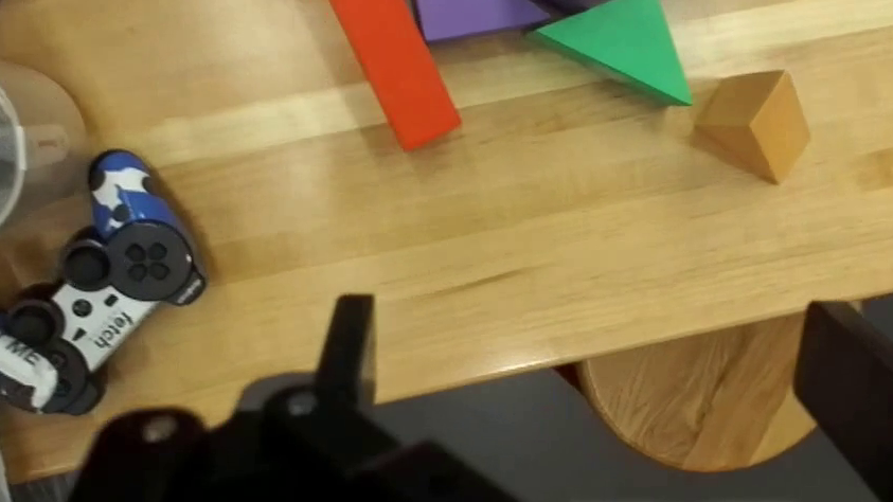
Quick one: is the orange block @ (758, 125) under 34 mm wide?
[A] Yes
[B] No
B
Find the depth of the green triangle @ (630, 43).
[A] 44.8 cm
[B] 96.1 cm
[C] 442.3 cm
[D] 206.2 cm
A
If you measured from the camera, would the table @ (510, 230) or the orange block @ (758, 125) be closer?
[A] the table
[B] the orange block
B
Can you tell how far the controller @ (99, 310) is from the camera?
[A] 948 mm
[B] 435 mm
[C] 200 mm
B
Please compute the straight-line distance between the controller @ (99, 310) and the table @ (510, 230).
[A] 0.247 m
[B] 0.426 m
A
